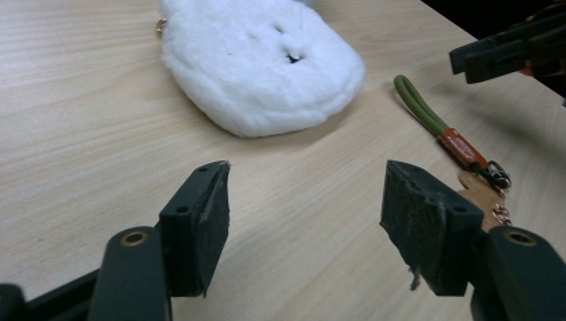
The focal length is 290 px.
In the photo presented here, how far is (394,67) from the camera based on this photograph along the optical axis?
30.0 cm

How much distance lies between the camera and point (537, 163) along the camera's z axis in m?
0.275

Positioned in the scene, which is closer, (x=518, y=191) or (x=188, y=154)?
(x=188, y=154)

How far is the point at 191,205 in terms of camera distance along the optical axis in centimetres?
7.0

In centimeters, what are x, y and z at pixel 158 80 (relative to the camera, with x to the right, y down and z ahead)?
(-7.5, -4.8, 17.6)

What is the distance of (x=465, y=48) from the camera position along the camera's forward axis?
27.5cm

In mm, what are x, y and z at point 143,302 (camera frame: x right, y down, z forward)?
(-23, 24, 48)

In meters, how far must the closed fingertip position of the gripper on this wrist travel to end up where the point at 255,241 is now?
0.043

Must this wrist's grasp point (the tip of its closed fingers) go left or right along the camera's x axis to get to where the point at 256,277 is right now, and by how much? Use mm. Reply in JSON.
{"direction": "left", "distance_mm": 21}

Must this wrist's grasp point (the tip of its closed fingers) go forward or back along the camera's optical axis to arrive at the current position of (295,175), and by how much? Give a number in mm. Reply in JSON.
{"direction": "forward", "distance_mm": 52}

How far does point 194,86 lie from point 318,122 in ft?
0.259

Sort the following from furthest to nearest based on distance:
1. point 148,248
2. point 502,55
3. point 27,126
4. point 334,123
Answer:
point 502,55, point 334,123, point 27,126, point 148,248

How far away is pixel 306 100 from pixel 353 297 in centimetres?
11.0

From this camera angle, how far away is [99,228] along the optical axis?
11.3cm

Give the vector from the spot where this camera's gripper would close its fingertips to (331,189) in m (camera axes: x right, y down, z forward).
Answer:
(0.019, 0.010, 0.056)

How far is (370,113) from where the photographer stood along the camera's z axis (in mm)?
233

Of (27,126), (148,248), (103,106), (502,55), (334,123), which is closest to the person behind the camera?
(148,248)

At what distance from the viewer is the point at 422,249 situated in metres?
0.075

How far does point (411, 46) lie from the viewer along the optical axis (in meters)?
0.353

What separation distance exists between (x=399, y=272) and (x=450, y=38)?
41.6 centimetres

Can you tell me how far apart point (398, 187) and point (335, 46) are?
16.8 cm

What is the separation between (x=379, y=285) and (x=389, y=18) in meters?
0.371

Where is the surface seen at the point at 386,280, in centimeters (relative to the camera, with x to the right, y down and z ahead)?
(5.2, 5.9, 14.2)

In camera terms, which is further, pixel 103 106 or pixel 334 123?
pixel 334 123

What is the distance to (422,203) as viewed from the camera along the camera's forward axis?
75mm

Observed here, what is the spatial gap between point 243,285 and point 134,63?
0.147 metres
